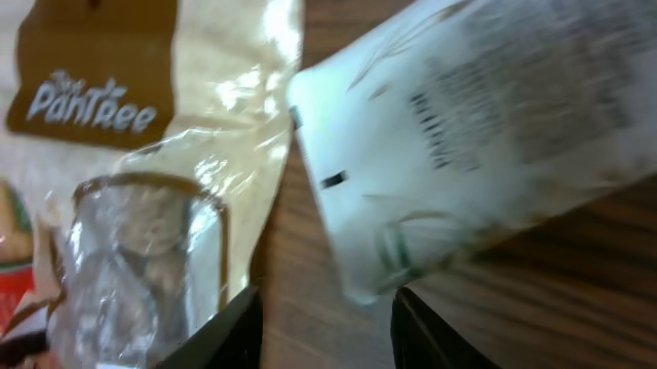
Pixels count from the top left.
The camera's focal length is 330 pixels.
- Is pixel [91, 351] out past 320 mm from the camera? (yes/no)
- no
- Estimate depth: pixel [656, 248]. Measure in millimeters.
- 88 mm
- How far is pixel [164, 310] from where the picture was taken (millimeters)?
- 145 mm
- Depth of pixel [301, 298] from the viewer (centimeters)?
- 13.8 cm
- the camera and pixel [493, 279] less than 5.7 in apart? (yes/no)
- yes
